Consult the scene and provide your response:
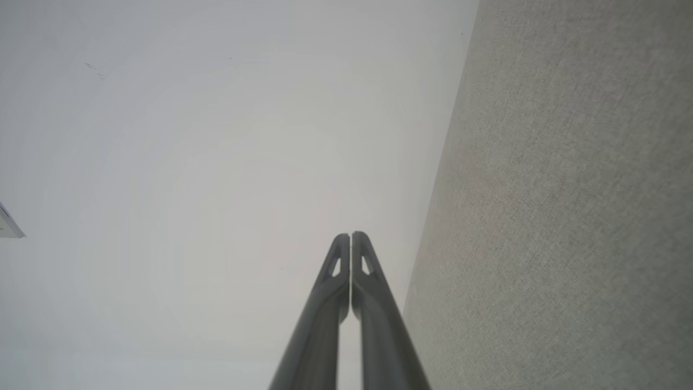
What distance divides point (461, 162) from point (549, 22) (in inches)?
6.08

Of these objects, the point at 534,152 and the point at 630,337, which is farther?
the point at 534,152

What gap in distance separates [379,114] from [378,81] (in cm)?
5.9

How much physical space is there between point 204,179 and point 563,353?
58.0 cm

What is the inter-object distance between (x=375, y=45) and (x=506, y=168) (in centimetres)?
36.0

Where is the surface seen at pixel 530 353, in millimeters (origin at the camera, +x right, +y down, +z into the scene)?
(128, 111, 181)

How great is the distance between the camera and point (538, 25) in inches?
7.29

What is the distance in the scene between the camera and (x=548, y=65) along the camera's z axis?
17.4 cm

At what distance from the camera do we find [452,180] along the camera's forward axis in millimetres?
328

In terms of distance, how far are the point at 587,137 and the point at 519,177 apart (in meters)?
0.059

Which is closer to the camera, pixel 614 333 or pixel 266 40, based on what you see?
pixel 614 333

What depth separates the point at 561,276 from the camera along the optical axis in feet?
0.519

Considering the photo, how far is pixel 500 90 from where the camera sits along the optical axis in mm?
232

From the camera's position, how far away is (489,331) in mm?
229

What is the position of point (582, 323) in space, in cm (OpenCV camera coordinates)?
(13.2, 7.2, 14.4)

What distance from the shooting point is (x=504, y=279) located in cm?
21.1

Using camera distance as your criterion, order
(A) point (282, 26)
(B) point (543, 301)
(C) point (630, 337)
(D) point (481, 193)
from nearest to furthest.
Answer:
(C) point (630, 337), (B) point (543, 301), (D) point (481, 193), (A) point (282, 26)

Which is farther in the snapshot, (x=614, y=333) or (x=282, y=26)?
(x=282, y=26)

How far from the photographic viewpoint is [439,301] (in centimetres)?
35.0

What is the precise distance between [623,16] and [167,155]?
62.3 centimetres

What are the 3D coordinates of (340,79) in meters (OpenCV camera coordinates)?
(-0.011, -0.209, 0.484)

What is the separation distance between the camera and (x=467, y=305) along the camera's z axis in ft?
0.877

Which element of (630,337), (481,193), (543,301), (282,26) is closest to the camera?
(630,337)
